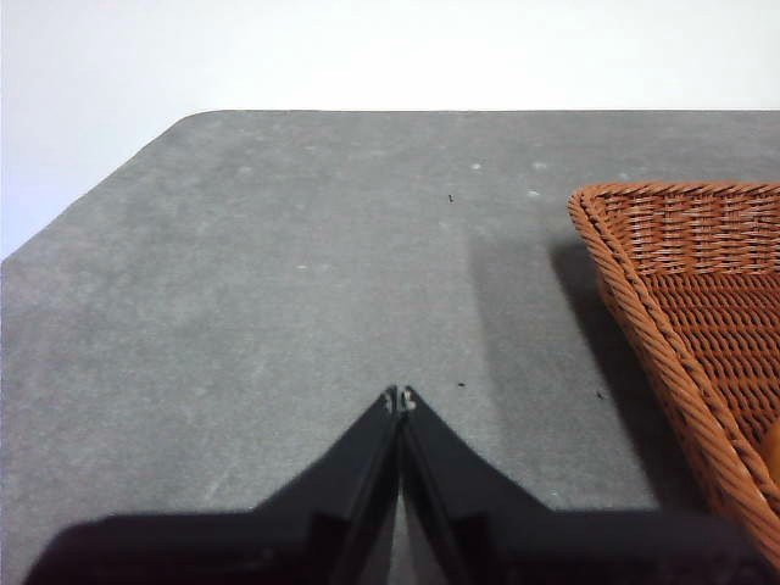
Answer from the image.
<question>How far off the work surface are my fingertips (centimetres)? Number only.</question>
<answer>11.4</answer>
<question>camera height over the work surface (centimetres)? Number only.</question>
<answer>21.0</answer>
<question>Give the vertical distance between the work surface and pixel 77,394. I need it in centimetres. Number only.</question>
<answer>0.0</answer>
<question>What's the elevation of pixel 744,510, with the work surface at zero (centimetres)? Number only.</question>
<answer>6.0</answer>
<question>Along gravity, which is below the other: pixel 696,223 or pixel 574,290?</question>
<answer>pixel 574,290</answer>
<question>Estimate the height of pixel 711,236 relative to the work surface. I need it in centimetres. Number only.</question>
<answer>3.2</answer>
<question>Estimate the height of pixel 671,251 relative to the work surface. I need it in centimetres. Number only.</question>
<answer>2.3</answer>
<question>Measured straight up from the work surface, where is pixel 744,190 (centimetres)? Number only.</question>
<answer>6.0</answer>
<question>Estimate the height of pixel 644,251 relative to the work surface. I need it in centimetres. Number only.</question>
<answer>2.3</answer>
